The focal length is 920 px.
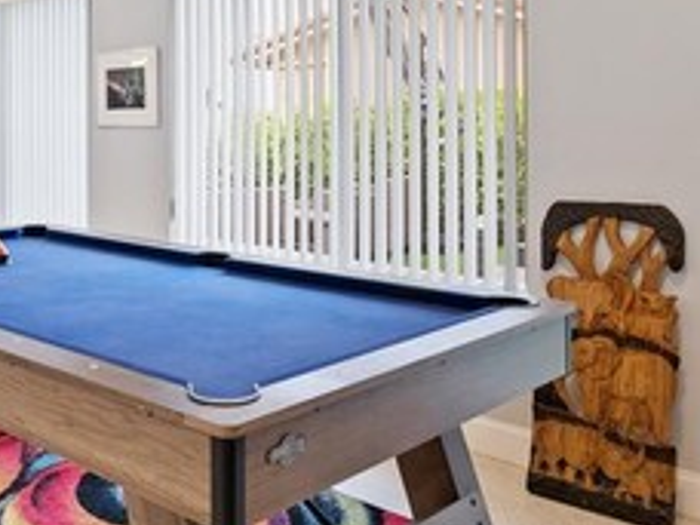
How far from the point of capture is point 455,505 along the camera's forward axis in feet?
7.65

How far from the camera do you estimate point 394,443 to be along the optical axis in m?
1.81

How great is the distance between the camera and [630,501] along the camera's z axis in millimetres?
3177

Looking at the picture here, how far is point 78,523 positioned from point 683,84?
2317 mm

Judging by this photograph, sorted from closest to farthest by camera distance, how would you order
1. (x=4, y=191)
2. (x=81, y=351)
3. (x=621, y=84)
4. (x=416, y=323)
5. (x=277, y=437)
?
1. (x=277, y=437)
2. (x=81, y=351)
3. (x=416, y=323)
4. (x=621, y=84)
5. (x=4, y=191)

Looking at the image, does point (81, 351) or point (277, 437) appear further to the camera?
point (81, 351)

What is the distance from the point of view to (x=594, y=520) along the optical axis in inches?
126

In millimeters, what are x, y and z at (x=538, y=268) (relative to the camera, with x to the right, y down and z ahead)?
(630, -1, 3430)

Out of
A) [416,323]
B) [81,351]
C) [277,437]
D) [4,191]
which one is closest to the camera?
[277,437]

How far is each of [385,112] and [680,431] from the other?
1477mm

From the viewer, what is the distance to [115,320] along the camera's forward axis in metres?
2.13

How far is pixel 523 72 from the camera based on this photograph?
338cm

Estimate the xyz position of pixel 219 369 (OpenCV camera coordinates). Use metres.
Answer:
(-0.26, 0.20, 1.77)

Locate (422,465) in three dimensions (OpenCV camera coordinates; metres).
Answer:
(0.15, 0.48, 2.42)

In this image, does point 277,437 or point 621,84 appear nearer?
point 277,437

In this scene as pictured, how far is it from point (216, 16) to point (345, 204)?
1157 millimetres

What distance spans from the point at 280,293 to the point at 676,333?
138cm

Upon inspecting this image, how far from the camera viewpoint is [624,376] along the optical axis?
317 cm

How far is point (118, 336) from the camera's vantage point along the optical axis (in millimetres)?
1991

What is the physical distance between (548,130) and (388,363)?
5.84 feet

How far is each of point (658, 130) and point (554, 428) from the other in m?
1.02

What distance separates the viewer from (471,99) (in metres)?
3.47
